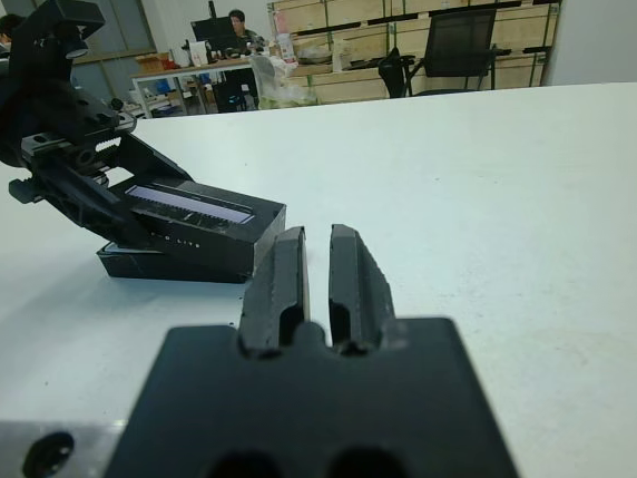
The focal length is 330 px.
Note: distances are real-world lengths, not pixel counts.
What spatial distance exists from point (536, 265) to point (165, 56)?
4.374m

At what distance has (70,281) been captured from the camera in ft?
0.797

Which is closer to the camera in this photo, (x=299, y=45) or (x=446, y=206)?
(x=446, y=206)

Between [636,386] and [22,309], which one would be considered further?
[22,309]

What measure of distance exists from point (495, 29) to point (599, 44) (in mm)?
678

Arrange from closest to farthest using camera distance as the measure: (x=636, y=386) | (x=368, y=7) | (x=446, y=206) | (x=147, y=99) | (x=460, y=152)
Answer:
(x=636, y=386)
(x=446, y=206)
(x=460, y=152)
(x=368, y=7)
(x=147, y=99)

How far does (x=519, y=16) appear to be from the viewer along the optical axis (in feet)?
7.553

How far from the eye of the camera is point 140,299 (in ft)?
0.700

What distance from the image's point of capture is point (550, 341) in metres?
0.148

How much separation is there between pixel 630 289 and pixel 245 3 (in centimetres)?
466.0

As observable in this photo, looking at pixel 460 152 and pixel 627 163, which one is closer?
pixel 627 163

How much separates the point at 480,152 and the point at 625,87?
0.394m

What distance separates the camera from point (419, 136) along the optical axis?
439 millimetres

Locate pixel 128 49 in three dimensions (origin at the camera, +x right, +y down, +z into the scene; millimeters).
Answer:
(-2538, -2531, 4457)

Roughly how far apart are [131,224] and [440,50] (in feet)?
8.339

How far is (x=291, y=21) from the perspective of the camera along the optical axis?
2.842 m

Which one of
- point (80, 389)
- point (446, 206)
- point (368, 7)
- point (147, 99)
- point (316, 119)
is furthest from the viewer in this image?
point (147, 99)

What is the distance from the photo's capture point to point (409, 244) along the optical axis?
0.229m

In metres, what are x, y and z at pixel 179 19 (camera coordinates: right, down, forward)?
(-1.771, -2.803, 4.276)

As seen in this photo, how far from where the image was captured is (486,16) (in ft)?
6.795

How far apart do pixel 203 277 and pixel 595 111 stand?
0.530 m

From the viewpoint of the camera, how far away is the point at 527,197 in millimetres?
263

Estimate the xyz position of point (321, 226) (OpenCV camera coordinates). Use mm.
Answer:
(2, -10, 266)
